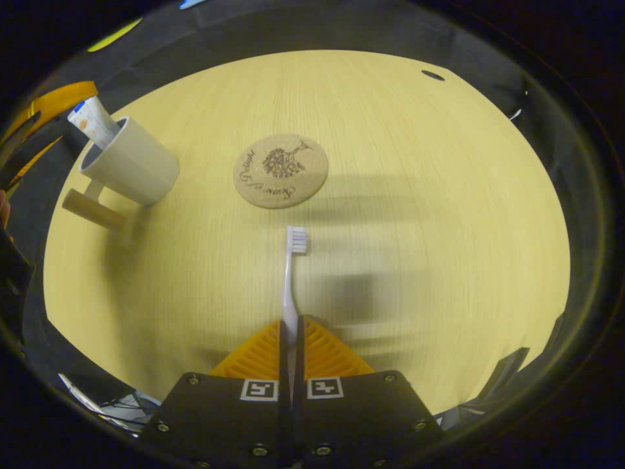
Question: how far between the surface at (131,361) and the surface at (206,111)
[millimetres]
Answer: Around 484 millimetres.

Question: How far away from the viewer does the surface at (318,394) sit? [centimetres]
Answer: Around 6.3 centimetres.

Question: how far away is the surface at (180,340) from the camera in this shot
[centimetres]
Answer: Close to 17.5 centimetres.

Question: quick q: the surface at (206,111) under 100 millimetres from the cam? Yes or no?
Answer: No.

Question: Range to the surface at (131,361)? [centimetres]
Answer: Somewhere near 16.3 centimetres.

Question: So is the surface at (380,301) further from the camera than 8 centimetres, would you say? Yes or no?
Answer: Yes.

